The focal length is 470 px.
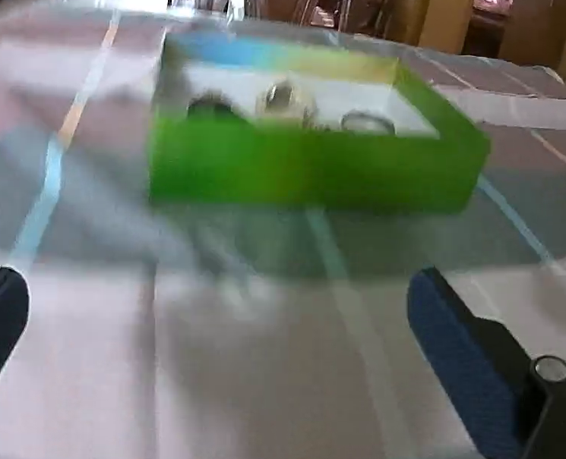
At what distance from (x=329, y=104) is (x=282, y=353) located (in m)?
0.339

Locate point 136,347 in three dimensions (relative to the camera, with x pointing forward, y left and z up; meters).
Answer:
(0.233, 0.074, -0.064)

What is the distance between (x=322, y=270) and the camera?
1.027 feet

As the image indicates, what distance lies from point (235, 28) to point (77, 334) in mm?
662

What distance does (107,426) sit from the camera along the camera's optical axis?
0.193m

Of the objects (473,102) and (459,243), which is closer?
(459,243)

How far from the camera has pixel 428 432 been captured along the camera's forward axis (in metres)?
0.224

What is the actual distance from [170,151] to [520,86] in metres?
0.781

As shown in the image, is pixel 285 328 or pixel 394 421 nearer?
pixel 394 421

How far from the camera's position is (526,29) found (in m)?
2.943

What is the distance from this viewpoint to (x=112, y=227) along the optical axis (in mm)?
299

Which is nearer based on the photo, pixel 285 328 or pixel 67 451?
pixel 67 451

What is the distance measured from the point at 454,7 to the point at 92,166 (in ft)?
7.888

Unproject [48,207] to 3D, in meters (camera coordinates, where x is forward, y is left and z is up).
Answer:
(0.300, 0.164, 0.011)

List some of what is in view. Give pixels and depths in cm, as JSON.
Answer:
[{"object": "green box", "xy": [314, 173], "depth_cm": 33.9}]

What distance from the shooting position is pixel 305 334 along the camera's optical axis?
0.873 ft

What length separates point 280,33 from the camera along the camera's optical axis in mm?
779

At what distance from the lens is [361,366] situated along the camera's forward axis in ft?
0.832
